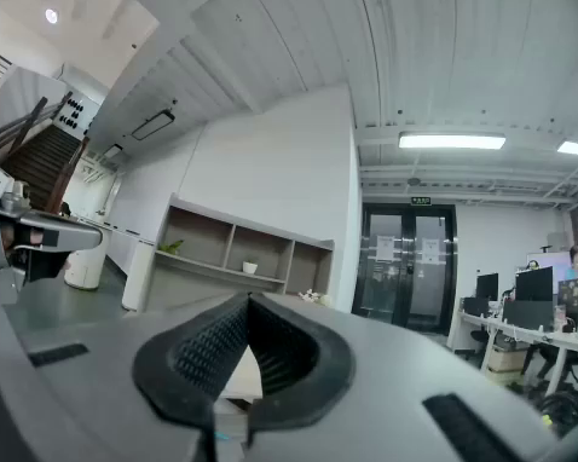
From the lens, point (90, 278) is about 1146 mm away.
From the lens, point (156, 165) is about 2571 mm away.
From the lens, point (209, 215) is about 761 mm away.
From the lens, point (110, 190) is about 3165 mm away.
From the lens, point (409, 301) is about 3107 mm away.
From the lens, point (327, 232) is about 1216 mm away.
